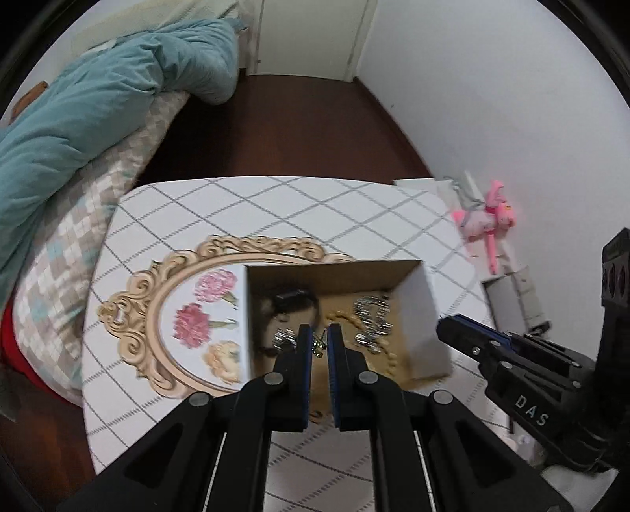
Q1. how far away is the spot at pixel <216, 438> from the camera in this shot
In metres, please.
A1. Approx. 0.058 m

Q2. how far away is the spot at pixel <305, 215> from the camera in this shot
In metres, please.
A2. Approx. 0.316 m

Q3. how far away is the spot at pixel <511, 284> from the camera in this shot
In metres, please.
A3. Approx. 0.656 m

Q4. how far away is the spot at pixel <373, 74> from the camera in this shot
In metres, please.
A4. Approx. 1.376 m

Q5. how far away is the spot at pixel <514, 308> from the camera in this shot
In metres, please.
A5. Approx. 0.641 m

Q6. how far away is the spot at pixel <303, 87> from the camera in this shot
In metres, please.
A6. Approx. 1.481 m

